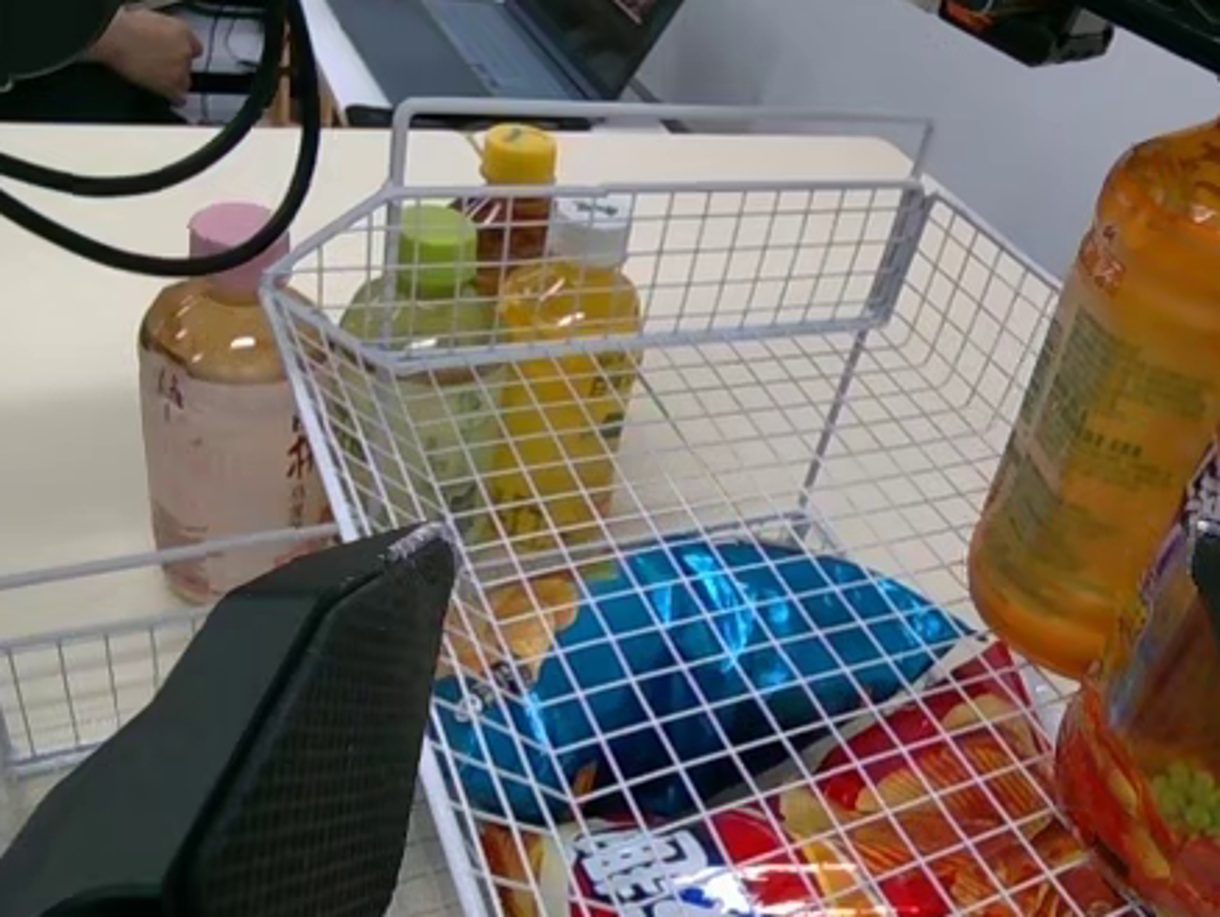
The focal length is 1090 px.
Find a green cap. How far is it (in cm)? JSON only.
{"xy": [435, 229], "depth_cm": 36.0}
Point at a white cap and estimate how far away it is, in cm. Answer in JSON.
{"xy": [589, 227], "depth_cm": 39.1}
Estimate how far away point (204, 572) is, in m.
0.381
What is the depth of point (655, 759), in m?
0.313
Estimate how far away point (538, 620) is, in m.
0.306
